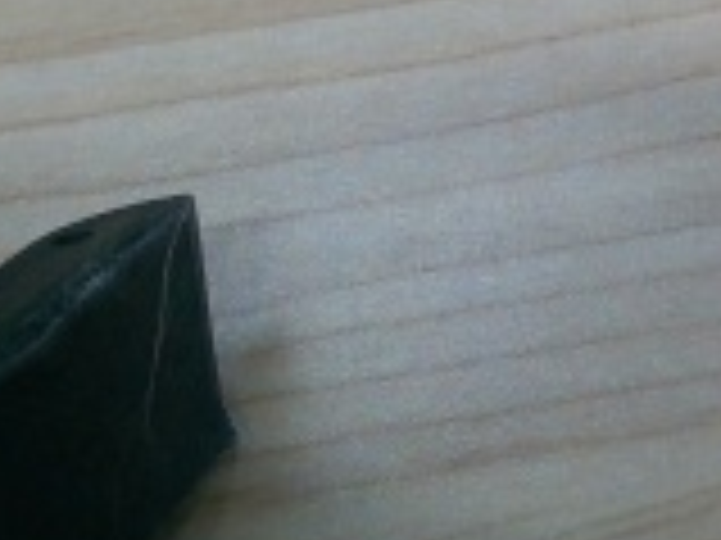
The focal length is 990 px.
(1) Camera-wise, the spot at pixel (2, 43) or the spot at pixel (333, 369), which is closer?
Solution: The spot at pixel (333, 369)
(2) Distance of the spot at pixel (215, 469) from the lens?
Solution: Roughly 10.3 cm
(3) How far is the spot at pixel (514, 533) to the spot at pixel (215, 469)?
Solution: Roughly 3.0 cm
(4) depth from camera for the spot at pixel (464, 419)
Solution: Roughly 10.0 cm
(5) Let me know the depth of the spot at pixel (514, 533).
Solution: Roughly 9.5 cm
(6) Distance from camera: which is greater, the spot at pixel (151, 369) or the spot at pixel (510, 152)?
Solution: The spot at pixel (510, 152)
